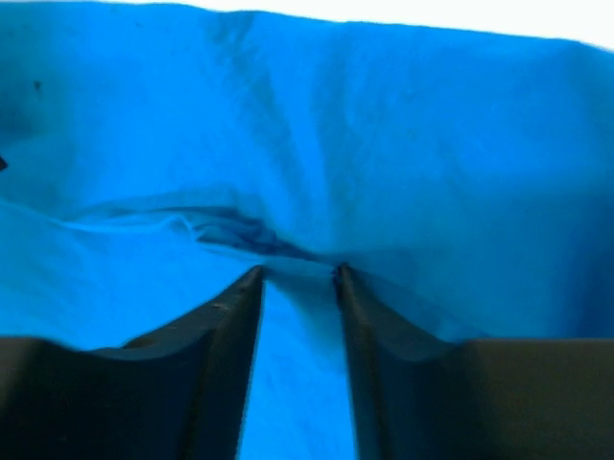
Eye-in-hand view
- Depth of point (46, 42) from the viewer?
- Approx. 21.4 cm.
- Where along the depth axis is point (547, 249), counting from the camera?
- Approx. 12.6 cm.
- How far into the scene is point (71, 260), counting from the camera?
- Approx. 24.5 cm.
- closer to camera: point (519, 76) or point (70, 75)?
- Point (519, 76).
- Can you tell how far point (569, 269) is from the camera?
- Approx. 12.5 cm.
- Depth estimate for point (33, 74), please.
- Approx. 22.3 cm.
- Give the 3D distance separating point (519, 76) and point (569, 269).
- Approx. 6.6 cm.
